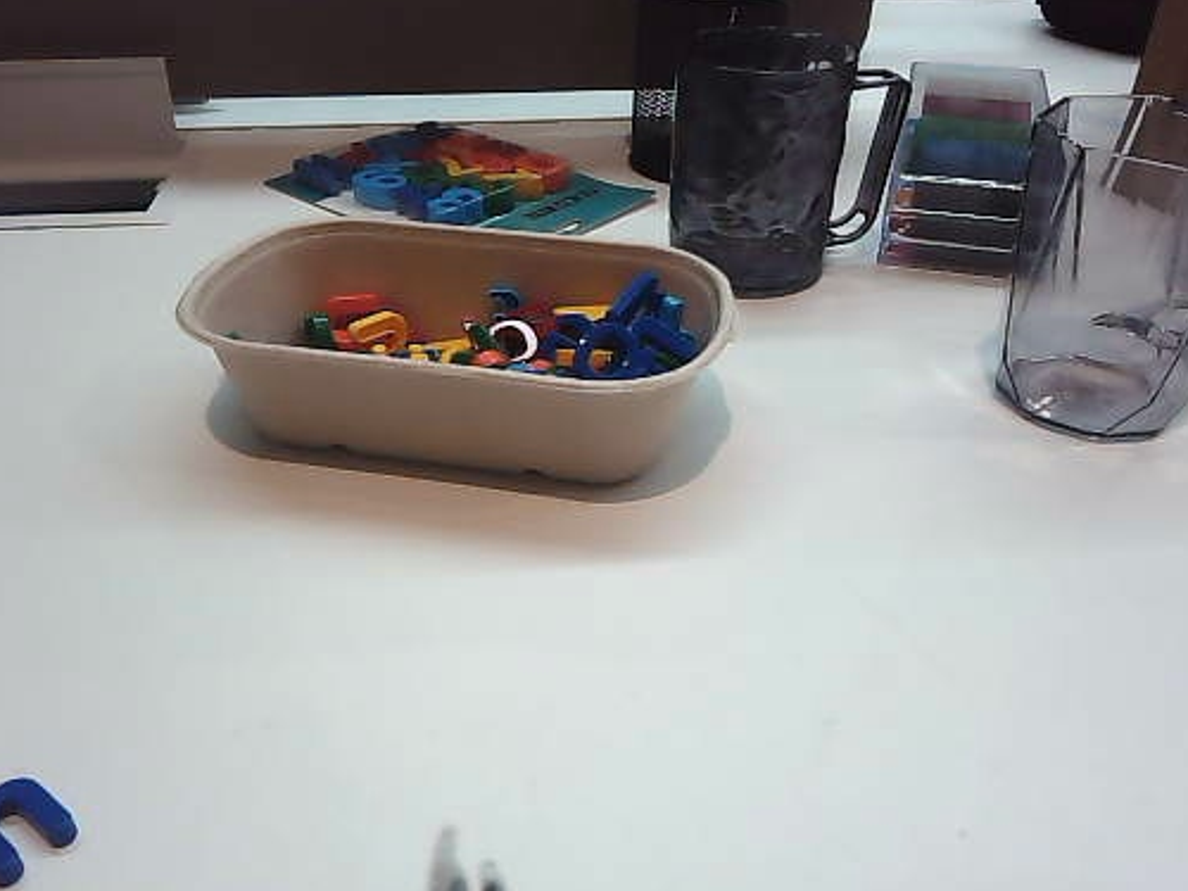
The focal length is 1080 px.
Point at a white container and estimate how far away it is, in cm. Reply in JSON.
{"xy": [374, 405], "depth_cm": 34.9}
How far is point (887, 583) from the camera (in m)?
0.324
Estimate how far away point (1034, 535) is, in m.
0.343
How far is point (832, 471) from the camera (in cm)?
37.1
